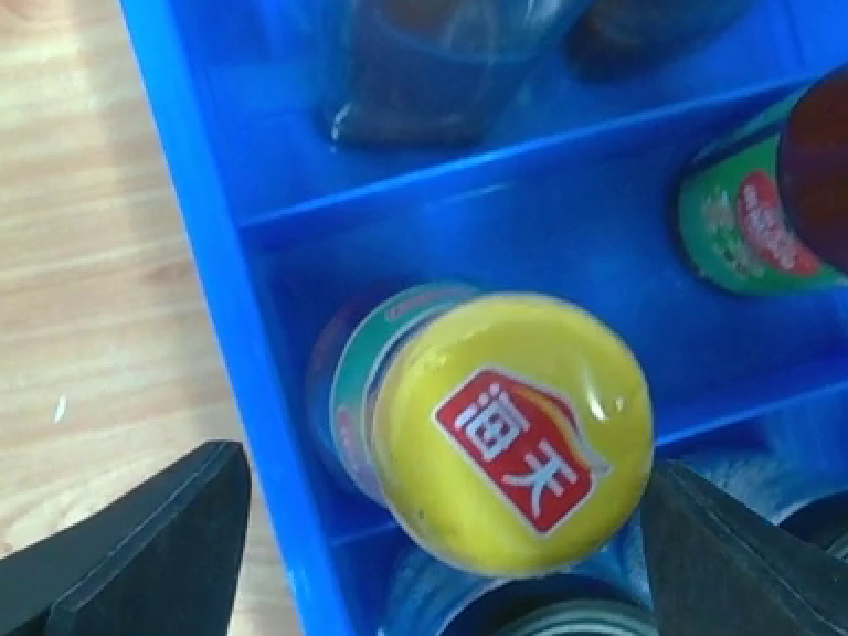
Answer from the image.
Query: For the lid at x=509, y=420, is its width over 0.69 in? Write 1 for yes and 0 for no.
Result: 1
